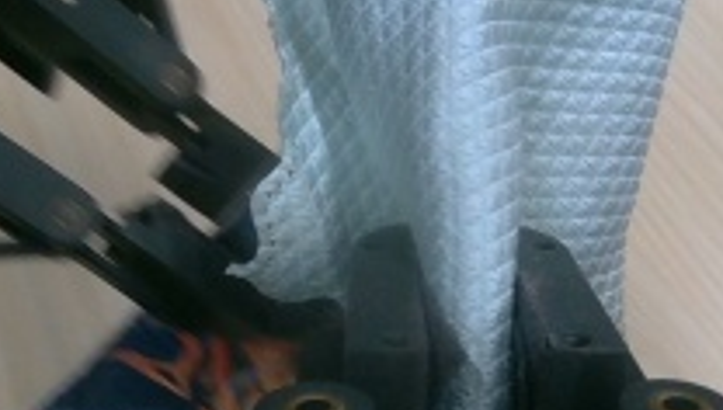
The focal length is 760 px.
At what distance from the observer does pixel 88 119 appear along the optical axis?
0.853 feet

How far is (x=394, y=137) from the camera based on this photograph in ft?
0.309

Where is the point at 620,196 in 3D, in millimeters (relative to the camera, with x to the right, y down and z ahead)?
(36, -1, 104)

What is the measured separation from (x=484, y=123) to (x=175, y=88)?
0.072 m

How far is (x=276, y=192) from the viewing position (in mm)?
114

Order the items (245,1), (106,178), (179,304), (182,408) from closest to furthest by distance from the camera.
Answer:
(179,304) < (182,408) < (106,178) < (245,1)

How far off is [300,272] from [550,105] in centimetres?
4.8

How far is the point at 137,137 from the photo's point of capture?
26.0cm

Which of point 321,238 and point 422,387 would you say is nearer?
point 422,387

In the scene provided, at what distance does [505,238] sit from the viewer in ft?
0.288

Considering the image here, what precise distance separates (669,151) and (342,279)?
22.6 centimetres

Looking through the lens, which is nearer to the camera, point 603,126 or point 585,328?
point 585,328

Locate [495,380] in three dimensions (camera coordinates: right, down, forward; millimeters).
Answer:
(15, 20, 84)

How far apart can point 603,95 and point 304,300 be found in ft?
0.190

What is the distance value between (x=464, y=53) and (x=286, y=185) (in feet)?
0.123

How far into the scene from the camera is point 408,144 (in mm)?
92

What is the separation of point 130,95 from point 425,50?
70 millimetres

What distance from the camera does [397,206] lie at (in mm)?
99

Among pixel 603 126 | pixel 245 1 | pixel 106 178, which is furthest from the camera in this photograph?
pixel 245 1

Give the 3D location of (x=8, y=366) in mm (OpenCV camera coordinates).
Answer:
(-96, 44, 206)

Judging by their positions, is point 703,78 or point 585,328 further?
point 703,78

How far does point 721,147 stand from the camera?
0.310 m

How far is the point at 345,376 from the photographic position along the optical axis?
0.241 ft
